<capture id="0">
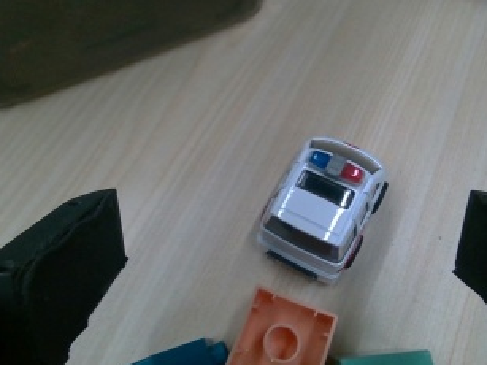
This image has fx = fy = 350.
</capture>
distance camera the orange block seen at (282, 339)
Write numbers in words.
Twelve centimetres.
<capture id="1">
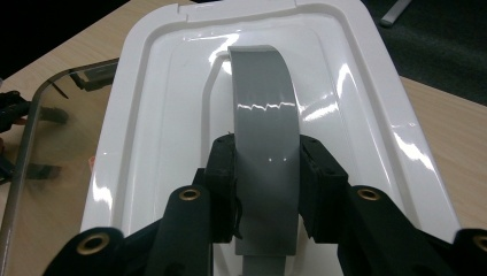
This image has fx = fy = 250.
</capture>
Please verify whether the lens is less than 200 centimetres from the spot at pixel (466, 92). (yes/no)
Yes.
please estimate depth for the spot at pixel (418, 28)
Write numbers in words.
One hundred forty-four centimetres.
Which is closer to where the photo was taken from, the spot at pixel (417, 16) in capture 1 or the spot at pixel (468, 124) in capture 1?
The spot at pixel (468, 124) in capture 1.
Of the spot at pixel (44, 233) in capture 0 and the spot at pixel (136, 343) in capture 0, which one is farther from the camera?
The spot at pixel (136, 343) in capture 0.
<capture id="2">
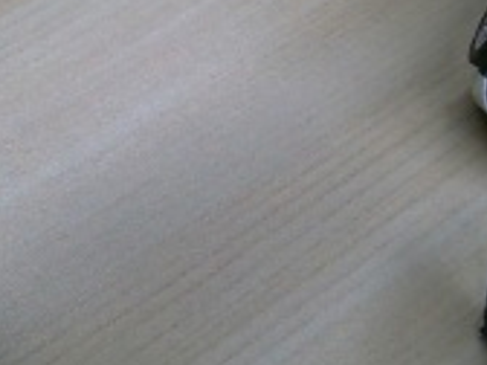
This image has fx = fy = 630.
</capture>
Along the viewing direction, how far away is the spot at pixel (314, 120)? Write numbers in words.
Twelve centimetres.
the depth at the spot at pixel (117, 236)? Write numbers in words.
Ten centimetres.
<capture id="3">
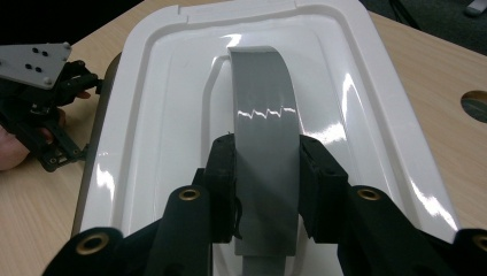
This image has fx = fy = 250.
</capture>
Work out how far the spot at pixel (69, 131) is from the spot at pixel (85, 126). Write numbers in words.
Two centimetres.
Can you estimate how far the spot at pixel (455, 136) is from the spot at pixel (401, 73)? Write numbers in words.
Ten centimetres.
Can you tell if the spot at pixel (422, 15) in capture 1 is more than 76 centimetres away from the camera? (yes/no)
Yes.
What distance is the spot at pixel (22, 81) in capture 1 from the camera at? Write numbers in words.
Forty-five centimetres.
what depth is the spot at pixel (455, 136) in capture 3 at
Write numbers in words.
Twenty-eight centimetres.
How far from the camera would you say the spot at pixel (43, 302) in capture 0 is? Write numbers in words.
Six centimetres.
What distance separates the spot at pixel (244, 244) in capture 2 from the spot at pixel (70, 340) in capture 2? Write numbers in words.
Three centimetres.
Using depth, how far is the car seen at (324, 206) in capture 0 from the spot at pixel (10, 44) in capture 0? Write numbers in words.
Twenty-four centimetres.
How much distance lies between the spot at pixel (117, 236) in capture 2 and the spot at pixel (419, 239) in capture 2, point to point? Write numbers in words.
Five centimetres.
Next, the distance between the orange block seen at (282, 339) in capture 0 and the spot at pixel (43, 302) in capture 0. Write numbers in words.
Nine centimetres.
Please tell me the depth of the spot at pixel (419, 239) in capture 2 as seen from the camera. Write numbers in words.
Eleven centimetres.
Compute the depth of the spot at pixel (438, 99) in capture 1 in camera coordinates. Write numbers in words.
Thirty-eight centimetres.
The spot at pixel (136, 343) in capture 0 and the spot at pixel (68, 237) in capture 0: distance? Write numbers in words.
Ten centimetres.
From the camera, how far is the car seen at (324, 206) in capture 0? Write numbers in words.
Thirteen centimetres.
